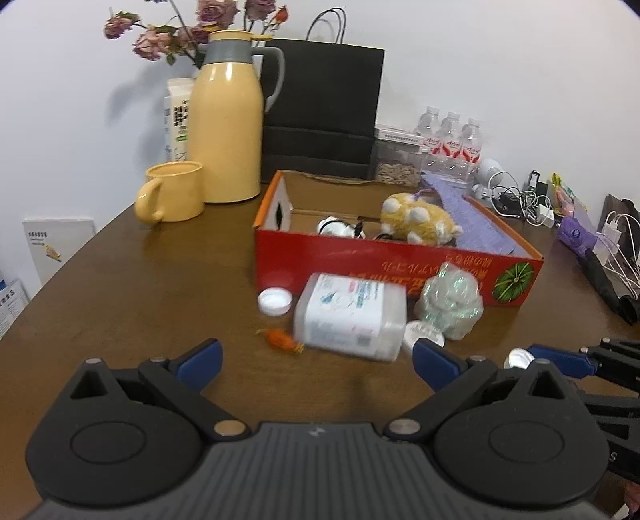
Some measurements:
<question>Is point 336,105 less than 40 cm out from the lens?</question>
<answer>No.</answer>
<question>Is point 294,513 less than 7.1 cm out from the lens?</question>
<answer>Yes.</answer>
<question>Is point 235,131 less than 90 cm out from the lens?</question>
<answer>Yes.</answer>
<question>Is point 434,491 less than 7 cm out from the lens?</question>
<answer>Yes.</answer>
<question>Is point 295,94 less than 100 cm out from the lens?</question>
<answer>Yes.</answer>
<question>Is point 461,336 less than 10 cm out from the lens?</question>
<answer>No.</answer>
